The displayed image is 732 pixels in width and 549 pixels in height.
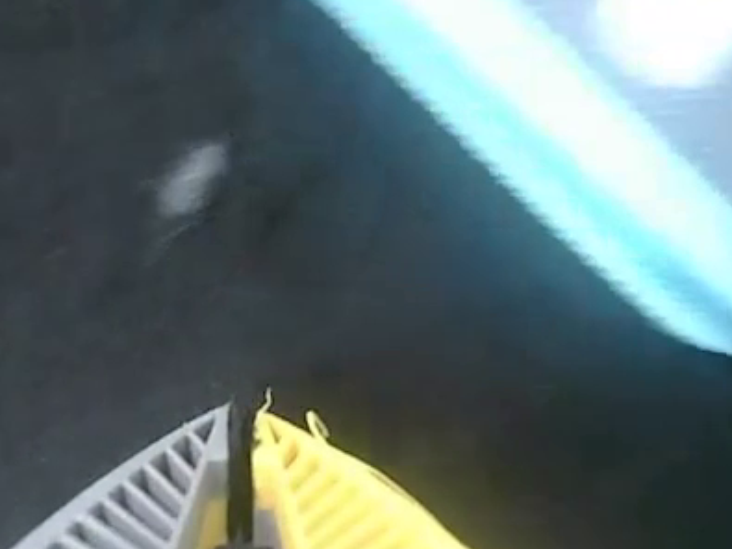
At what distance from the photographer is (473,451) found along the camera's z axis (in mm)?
152

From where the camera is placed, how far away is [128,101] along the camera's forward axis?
16.8 cm

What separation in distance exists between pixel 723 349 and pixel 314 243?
0.249 ft

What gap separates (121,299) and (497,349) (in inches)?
2.84

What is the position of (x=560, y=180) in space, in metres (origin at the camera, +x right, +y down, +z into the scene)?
(0.036, -0.017, 0.161)

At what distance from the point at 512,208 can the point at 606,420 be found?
0.138ft

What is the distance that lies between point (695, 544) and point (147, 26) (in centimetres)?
14.1

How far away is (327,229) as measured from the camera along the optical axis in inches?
6.29

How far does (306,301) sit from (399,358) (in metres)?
0.02

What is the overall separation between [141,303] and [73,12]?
0.06m

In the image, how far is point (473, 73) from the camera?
16.5 cm

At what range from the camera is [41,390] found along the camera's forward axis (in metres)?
0.16

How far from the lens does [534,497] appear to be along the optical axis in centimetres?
15.0

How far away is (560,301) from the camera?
156mm

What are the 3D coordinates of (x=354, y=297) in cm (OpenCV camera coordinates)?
(-0.2, 0.4, 15.7)

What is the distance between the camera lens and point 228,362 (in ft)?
0.52

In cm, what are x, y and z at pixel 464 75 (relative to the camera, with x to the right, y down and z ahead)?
(1.9, -3.8, 16.6)

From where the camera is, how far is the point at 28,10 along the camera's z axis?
6.87 inches
